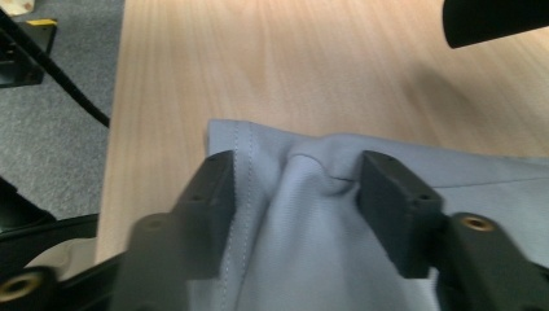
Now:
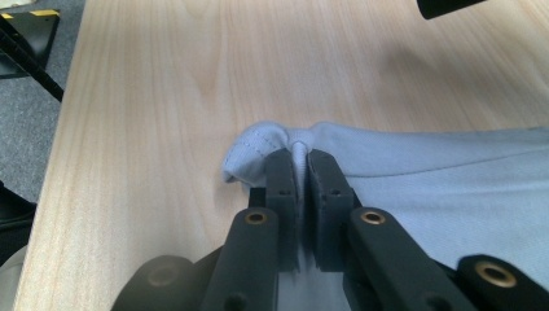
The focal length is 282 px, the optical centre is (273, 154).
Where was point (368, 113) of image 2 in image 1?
[415, 101]
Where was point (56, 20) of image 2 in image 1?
[53, 29]
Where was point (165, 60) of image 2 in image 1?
[211, 53]
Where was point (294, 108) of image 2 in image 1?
[344, 97]
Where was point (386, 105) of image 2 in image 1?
[431, 93]
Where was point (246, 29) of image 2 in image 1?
[287, 24]
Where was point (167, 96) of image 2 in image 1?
[218, 87]
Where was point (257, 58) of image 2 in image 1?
[301, 51]
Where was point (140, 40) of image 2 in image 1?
[184, 35]
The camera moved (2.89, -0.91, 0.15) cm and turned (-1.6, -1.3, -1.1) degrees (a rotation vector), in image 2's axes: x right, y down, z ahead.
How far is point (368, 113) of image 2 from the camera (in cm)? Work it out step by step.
In image 1: (415, 101)
Lens distortion: small
With the camera's turn undone = (415, 101) rotated by (1.6, 1.3, 1.1) degrees = (425, 95)
Disparity in x = 425 - 368 = 57 px
Pixels from centre = 425 - 273 = 152 px
Depth = (focal length · move right - pixels from centre · move ahead) / disparity = (282 · 2.89 - 152 · 0.15) / 57 = (814.98 - 22.8) / 57 = 792.18 / 57 = 13.9 cm
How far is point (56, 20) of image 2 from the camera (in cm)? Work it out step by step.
In image 1: (53, 29)
Lens distortion: small
With the camera's turn undone = (53, 29) rotated by (1.6, 1.3, 1.1) degrees = (63, 18)
Disparity in x = 63 - 56 = 7 px, too small to triangulate
Depth ≈ 111.9 cm
